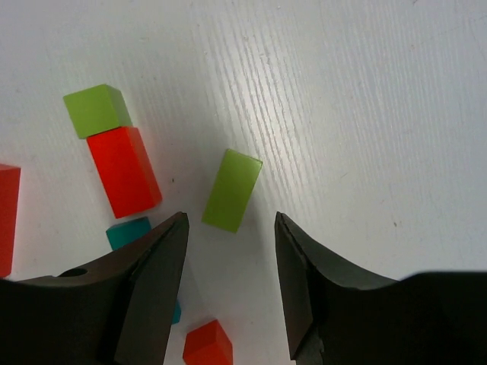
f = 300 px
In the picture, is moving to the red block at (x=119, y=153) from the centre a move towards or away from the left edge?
towards
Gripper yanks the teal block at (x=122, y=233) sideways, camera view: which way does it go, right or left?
right
